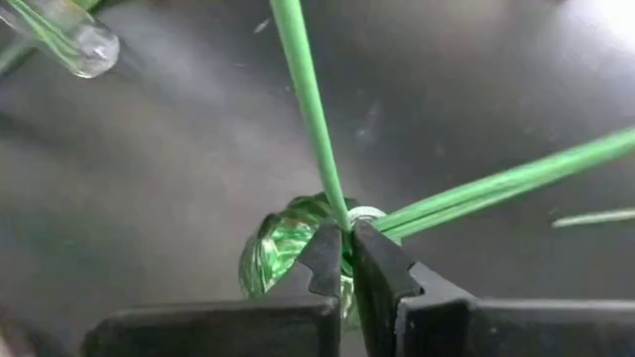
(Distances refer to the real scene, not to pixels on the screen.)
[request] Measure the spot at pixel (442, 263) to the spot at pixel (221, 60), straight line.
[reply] About 10.6 inches
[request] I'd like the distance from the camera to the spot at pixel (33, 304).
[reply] About 11.8 inches
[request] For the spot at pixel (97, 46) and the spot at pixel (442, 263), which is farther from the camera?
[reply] The spot at pixel (97, 46)
